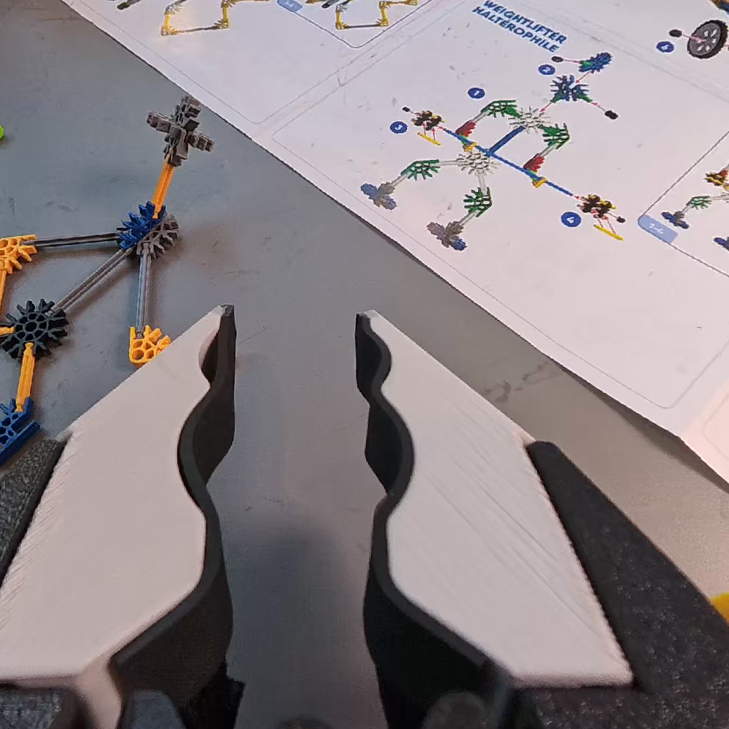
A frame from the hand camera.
| camera depth of the point at <184, 710> (centimetres) | 14 |
| the point at <9, 137> depth (from camera) (centimetres) | 24 |
| est. distance the point at <672, 122> to the point at <9, 137> (centimetres) | 27 |
| depth to the point at <680, 134> (centimetres) | 25 |
| Distance (the point at <119, 541>, the point at <598, 706>) (centimetres) | 6 |
| the point at <598, 706> depth value (centimetres) | 6 |
